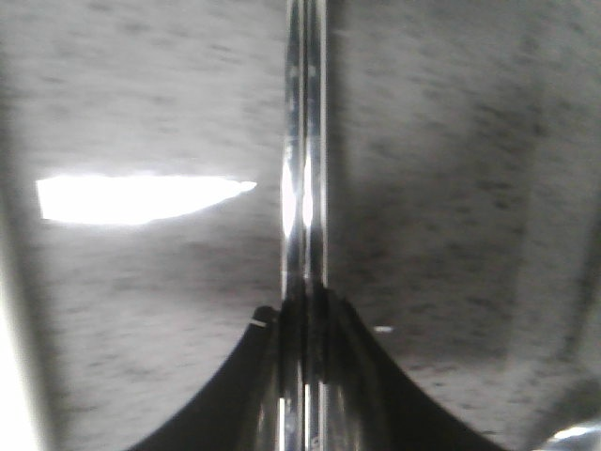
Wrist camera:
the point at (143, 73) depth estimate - 12 cm.
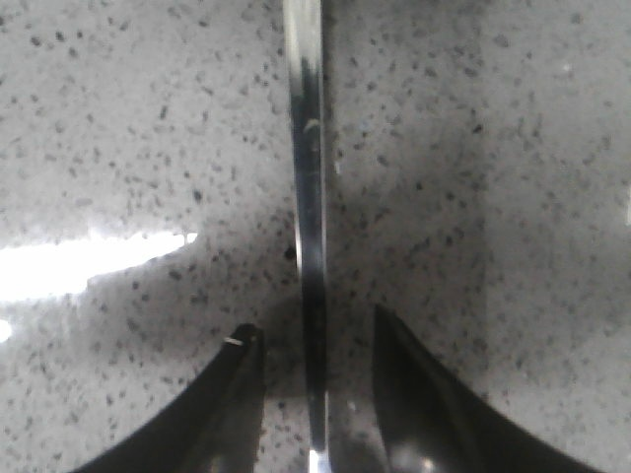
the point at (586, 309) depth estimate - 14 cm.
